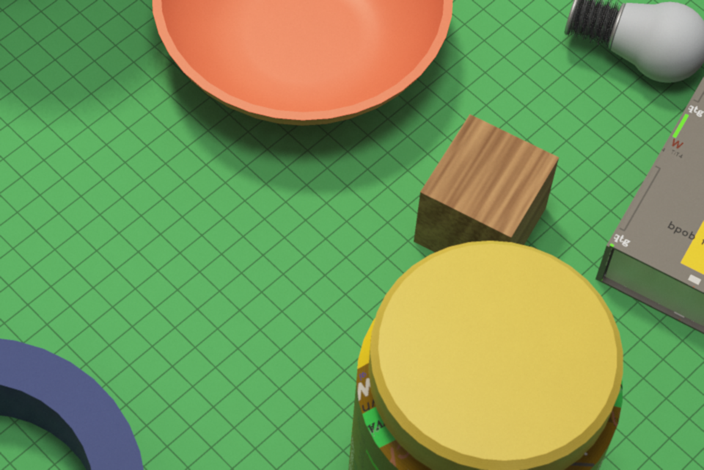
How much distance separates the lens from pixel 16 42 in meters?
0.620

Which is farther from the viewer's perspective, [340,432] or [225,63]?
[225,63]

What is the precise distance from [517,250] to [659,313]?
0.389ft

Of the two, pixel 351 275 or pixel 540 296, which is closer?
pixel 540 296

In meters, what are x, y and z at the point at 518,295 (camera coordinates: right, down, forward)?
(0.044, 0.016, 0.468)

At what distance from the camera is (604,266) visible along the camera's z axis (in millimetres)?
573

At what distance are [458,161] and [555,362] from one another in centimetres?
12.1

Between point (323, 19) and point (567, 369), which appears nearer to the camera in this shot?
point (567, 369)

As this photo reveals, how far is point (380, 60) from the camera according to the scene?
2.016ft

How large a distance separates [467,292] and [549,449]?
0.048 meters

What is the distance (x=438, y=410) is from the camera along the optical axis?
1.479ft

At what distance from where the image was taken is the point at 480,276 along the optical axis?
47.0cm

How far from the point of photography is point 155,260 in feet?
1.903

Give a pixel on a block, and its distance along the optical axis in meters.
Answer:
(484,189), 0.560 meters

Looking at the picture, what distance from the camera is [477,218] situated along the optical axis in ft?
1.820

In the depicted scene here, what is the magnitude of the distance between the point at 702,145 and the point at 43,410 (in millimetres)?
226

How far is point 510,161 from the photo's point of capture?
565mm

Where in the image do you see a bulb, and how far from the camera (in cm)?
(644, 35), 60.3 cm

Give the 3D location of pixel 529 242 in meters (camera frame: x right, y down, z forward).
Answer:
(0.058, 0.003, 0.588)
